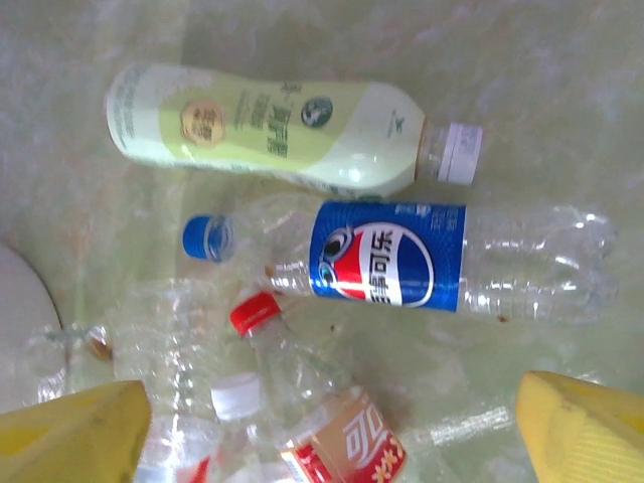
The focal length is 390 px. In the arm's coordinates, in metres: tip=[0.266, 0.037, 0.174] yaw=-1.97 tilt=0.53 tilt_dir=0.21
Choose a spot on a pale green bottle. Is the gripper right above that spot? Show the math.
Pale green bottle: pixel (272, 131)
Where the gripper would land: (400, 311)
Offset right in the image ≈ -0.063 m
Offset up in the image ≈ 0.095 m
Image right, in the arm's axes = (cos(yaw), sin(yaw)) = (cos(-1.97), sin(-1.97)) = (-0.389, -0.921)
Image up, in the arm's axes = (-sin(yaw), cos(yaw)) = (0.921, -0.389)
Move = offset right × image right + offset up × image up = -0.063 × (-0.389, -0.921) + 0.095 × (0.921, -0.389) = (0.112, 0.021) m
New position = tip + move = (0.266, 0.037) + (0.112, 0.021) = (0.378, 0.058) m
Length of the move = √(0.112² + 0.021²) = 0.114 m
Lined up (within 0.02 m)? 0.114 ≥ 0.02, so no
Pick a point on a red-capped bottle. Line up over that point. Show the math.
Red-capped bottle: pixel (322, 403)
Where the gripper would land: (400, 311)
Offset right in the image ≈ -0.048 m
Offset up in the image ≈ -0.057 m
Image right, in the arm's axes = (cos(yaw), sin(yaw)) = (cos(-1.97), sin(-1.97)) = (-0.389, -0.921)
Image up, in the arm's axes = (-sin(yaw), cos(yaw)) = (0.921, -0.389)
Move = offset right × image right + offset up × image up = -0.048 × (-0.389, -0.921) + (-0.057) × (0.921, -0.389) = (-0.034, 0.066) m
New position = tip + move = (0.266, 0.037) + (-0.034, 0.066) = (0.232, 0.103) m
Length of the move = √((-0.034)² + 0.066²) = 0.074 m
Lined up to begin with (within 0.02 m)? 0.074 ≥ 0.02, so no
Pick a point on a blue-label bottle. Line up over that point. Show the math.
Blue-label bottle: pixel (403, 257)
Where the gripper would land: (400, 311)
Offset right in the image ≈ 0.002 m
Offset up in the image ≈ 0.028 m
Image right, in the arm's axes = (cos(yaw), sin(yaw)) = (cos(-1.97), sin(-1.97)) = (-0.389, -0.921)
Image up, in the arm's axes = (-sin(yaw), cos(yaw)) = (0.921, -0.389)
Move = offset right × image right + offset up × image up = 0.002 × (-0.389, -0.921) + 0.028 × (0.921, -0.389) = (0.025, -0.013) m
New position = tip + move = (0.266, 0.037) + (0.025, -0.013) = (0.291, 0.024) m
Length of the move = √(0.025² + (-0.013)²) = 0.028 m
Lined up to begin with (within 0.02 m)? 0.028 ≥ 0.02, so no
